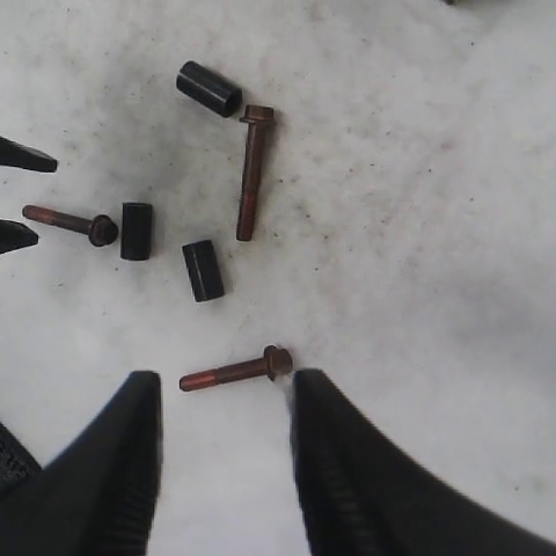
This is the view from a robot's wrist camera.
How far does the bolt at (71,221) sit from the sleeve at (137,229)?
[A] 186 mm
[B] 97 mm
[C] 356 mm
[D] 51 mm
D
How much jaw opening does the sleeve require? Give it in mm.
18 mm
The sleeve: how long?
[A] 9 mm
[B] 34 mm
[C] 64 mm
[D] 18 mm
B
How far away from the viewer does the sleeve sit?
[A] 336 mm
[B] 765 mm
[C] 1155 mm
[D] 507 mm
A
